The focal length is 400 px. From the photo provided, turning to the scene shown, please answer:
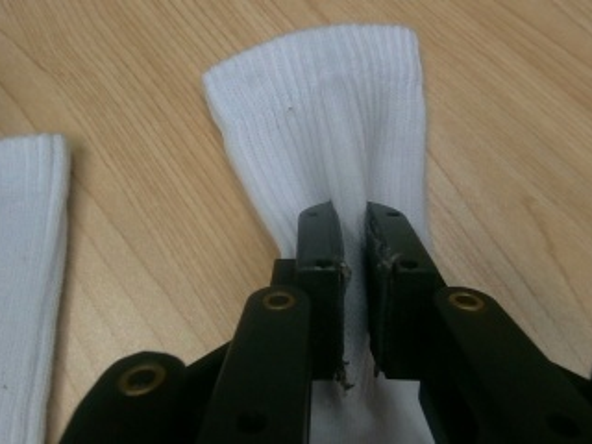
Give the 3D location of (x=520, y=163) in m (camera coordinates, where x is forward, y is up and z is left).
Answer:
(0.122, 0.018, -0.070)

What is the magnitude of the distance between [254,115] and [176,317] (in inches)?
2.33

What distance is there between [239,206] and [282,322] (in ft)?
0.192

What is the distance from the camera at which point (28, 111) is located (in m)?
0.134

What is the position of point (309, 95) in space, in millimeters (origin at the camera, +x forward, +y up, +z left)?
(110, 35, -4)

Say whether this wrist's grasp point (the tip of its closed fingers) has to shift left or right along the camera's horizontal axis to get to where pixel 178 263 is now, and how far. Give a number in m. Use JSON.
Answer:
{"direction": "left", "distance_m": 0.046}

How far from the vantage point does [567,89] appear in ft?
0.424

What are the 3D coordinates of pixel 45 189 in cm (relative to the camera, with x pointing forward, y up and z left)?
(11.8, 0.9, 7.3)

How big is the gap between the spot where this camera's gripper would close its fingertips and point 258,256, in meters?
0.023

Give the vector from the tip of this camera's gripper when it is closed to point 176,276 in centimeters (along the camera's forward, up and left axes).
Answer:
(0.3, -0.9, 4.6)

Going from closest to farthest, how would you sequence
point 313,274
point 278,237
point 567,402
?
1. point 567,402
2. point 313,274
3. point 278,237

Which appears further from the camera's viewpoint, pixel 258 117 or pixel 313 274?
pixel 258 117

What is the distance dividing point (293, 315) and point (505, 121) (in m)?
0.103

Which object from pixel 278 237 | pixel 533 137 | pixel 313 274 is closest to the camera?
pixel 313 274

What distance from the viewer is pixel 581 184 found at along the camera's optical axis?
119mm

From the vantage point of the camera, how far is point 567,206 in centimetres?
11.7

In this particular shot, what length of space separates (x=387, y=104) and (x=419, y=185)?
0.081 ft

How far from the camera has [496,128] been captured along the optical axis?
126 mm

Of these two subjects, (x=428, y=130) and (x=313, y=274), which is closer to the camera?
(x=313, y=274)

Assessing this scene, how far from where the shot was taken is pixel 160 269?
0.380ft

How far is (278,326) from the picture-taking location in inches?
2.51

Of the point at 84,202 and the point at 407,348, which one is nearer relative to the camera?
the point at 407,348

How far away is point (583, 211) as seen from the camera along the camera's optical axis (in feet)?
0.380

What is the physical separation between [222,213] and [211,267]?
0.054 ft

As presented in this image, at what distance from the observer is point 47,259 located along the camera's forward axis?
0.374 feet

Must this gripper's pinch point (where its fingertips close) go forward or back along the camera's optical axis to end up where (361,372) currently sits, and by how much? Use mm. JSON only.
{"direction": "back", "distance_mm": 26}

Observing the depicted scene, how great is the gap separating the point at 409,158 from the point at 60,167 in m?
0.101
